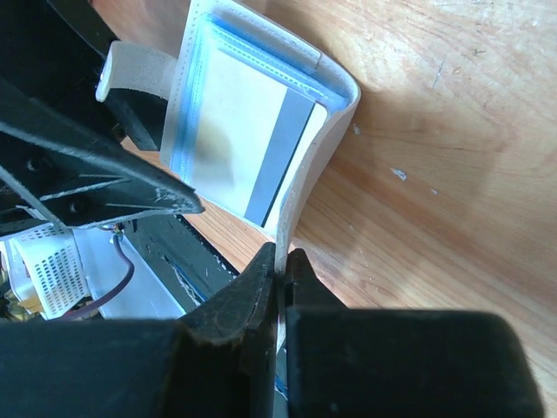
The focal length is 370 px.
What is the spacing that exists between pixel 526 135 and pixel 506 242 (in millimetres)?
37

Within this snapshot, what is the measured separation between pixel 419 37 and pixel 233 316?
107 mm

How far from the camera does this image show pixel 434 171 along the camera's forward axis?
0.436ft

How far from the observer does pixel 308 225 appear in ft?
0.656

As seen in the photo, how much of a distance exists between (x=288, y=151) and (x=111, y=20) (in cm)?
24.2

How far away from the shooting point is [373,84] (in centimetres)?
14.1

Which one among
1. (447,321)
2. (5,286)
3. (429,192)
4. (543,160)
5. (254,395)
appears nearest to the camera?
(447,321)

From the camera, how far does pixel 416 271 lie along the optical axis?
6.08 inches

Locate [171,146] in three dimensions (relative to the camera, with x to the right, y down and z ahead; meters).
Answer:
(-0.051, -0.030, 0.181)

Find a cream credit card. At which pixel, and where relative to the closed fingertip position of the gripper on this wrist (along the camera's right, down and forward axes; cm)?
(233, 131), offset (-2.2, -5.1, 1.5)

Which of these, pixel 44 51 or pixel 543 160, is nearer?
pixel 543 160

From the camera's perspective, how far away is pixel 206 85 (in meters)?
0.158

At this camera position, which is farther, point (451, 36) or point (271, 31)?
point (271, 31)

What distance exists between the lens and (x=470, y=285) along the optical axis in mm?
137

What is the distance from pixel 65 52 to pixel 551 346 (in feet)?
0.791

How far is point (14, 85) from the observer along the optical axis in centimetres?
17.3

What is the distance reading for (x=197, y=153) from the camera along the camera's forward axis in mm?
178

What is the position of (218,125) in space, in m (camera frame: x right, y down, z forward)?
(-0.026, -0.037, 0.166)
